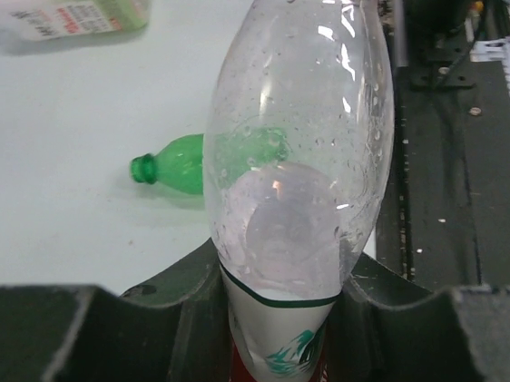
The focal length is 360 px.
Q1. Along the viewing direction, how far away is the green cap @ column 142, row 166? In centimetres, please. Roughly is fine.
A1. About 36 cm.

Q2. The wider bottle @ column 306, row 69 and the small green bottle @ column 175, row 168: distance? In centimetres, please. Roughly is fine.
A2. I get 29 cm.

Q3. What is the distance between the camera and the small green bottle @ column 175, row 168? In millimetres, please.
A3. Estimated at 346 mm.

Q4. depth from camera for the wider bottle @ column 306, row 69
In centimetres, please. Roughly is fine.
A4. Somewhere near 7 cm.

